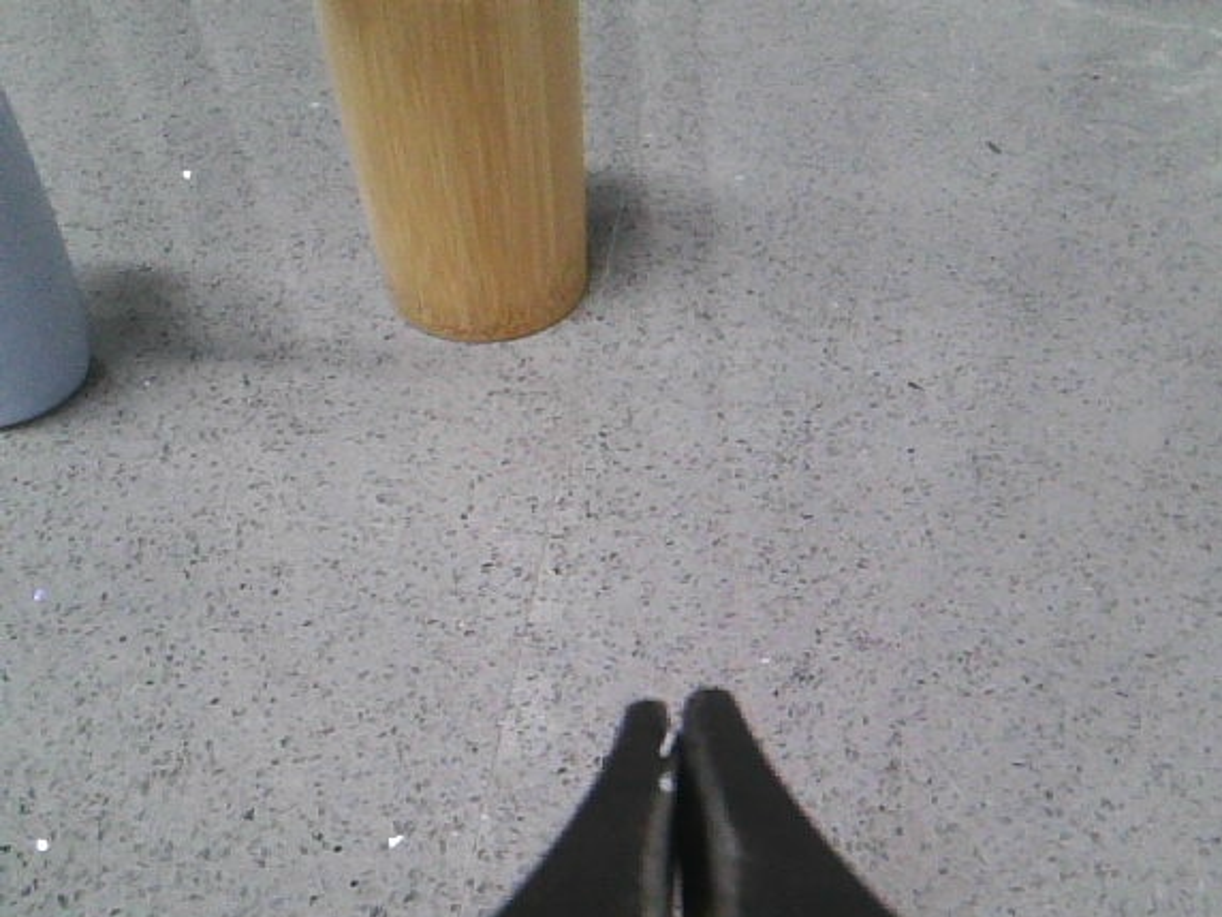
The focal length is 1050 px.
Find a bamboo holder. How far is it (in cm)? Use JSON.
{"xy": [458, 90], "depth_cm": 31.9}
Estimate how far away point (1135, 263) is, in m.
0.442
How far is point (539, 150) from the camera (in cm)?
34.7
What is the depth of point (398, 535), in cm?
33.5
